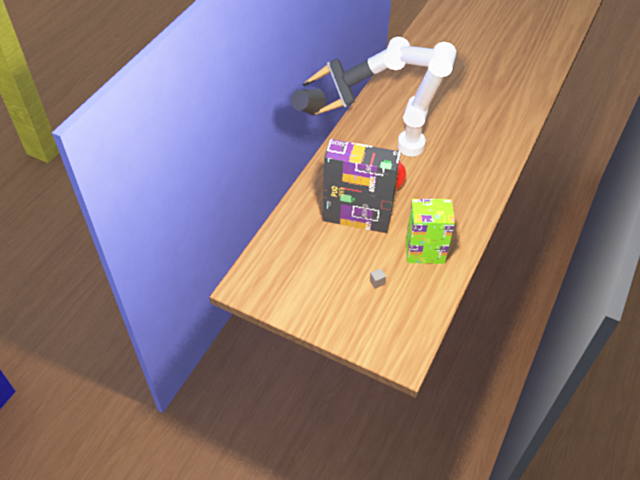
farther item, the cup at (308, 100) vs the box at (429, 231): The cup
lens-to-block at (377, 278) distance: 160 centimetres
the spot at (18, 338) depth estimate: 252 centimetres
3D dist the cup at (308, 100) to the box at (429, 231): 50 centimetres
